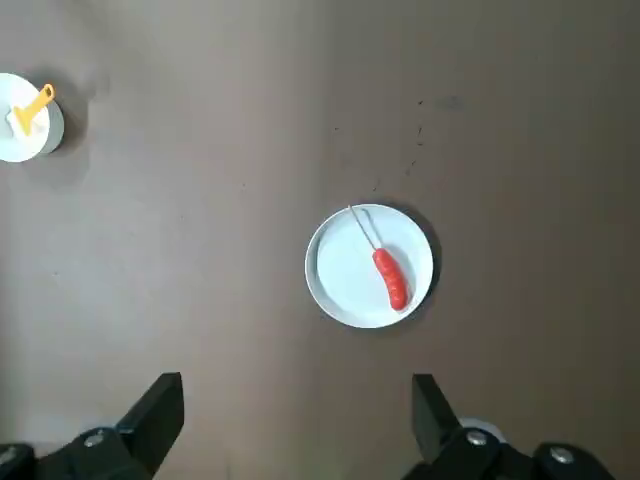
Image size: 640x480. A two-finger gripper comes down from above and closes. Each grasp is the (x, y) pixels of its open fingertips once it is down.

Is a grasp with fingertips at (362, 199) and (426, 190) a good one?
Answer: No

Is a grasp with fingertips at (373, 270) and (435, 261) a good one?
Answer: Yes

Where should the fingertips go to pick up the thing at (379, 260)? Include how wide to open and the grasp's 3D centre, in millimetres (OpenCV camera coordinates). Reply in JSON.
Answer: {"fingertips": [[371, 265], [434, 256]], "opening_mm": 90, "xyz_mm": [118, 28, 562]}

